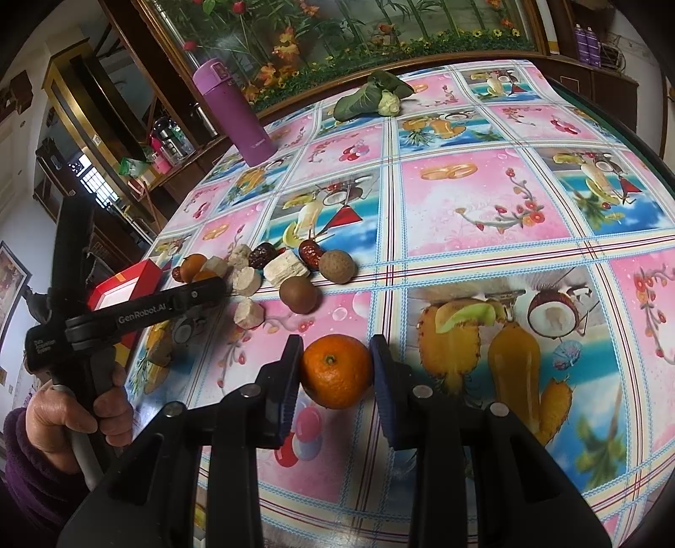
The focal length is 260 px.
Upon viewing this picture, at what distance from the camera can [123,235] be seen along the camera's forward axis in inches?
112.59

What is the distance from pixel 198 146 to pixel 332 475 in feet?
5.85

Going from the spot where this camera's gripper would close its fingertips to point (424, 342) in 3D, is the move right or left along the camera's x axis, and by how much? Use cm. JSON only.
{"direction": "right", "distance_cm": 4.6}

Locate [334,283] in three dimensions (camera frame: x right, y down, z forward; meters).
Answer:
(0.000, 0.003, 0.173)

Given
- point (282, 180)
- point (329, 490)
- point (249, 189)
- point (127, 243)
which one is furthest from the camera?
point (127, 243)

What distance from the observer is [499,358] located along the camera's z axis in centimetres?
10.5

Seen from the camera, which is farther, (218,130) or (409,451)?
(218,130)

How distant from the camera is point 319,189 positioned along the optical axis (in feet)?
0.88

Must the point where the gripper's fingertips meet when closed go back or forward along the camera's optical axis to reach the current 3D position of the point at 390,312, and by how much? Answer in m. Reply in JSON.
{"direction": "forward", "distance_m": 0.019}

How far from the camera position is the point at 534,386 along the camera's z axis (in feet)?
0.29

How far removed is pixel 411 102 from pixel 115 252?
413.5 cm

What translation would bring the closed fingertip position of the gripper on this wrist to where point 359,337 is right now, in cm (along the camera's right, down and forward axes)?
(1.3, -0.3, 1.8)

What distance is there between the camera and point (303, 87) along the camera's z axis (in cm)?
105.1

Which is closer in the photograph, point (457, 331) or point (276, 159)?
point (457, 331)

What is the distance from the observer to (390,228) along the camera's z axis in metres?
0.19

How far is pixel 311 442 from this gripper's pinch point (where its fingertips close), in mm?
53

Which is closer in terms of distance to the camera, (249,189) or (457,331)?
(457,331)

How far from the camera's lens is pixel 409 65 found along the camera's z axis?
0.83 m

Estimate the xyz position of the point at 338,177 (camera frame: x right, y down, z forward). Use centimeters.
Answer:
(0.4, -11.0, 27.1)

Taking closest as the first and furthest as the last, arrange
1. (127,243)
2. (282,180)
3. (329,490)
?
1. (329,490)
2. (282,180)
3. (127,243)

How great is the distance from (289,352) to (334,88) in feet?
4.24

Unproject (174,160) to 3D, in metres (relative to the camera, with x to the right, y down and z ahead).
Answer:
(-1.144, -0.839, 1.455)

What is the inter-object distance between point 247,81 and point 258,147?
3.669 feet

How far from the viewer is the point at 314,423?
4.84 inches

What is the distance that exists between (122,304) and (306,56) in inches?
54.61

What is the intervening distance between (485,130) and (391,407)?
12.27 inches

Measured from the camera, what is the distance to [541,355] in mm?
95
